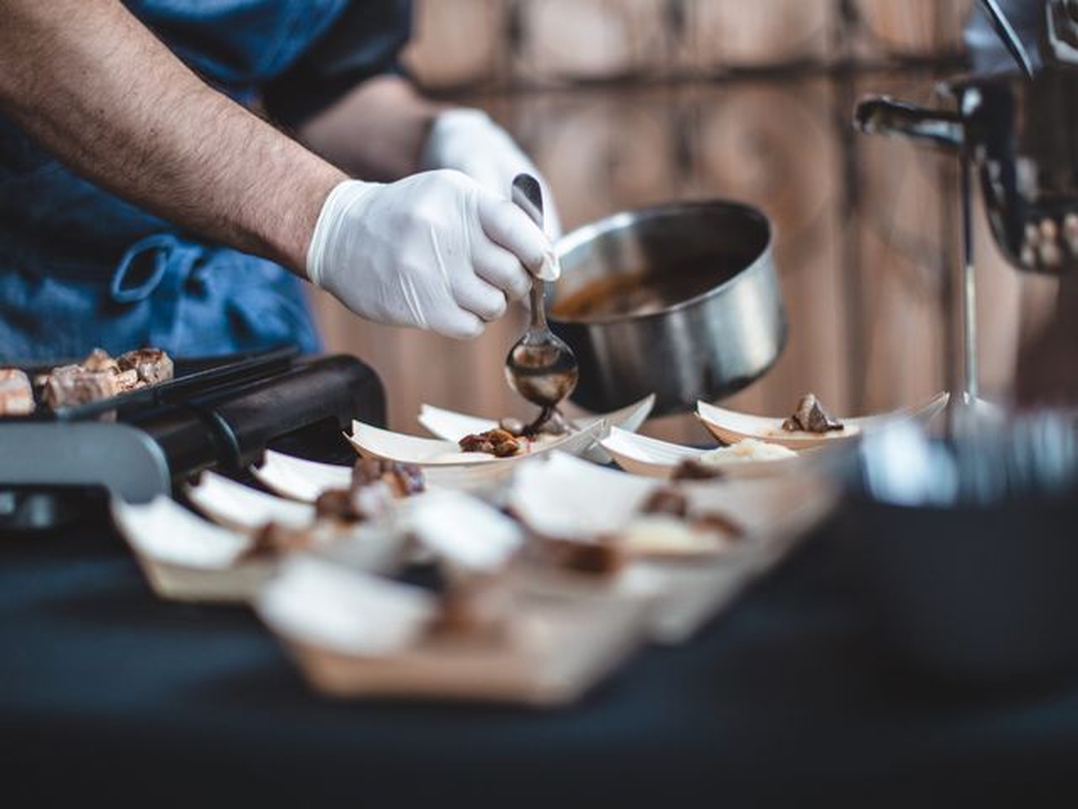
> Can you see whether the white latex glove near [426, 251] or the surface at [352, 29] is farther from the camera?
It's the surface at [352, 29].
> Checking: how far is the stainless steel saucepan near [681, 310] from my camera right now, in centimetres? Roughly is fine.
107 centimetres from the camera.
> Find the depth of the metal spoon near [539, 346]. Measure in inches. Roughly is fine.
It's about 42 inches away.
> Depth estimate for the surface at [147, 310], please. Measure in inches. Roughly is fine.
Depth: 51 inches.
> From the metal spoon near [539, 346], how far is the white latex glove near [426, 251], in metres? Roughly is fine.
Straight line: 0.09 metres.
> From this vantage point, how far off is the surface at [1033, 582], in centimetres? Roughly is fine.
Looks like 73 centimetres.
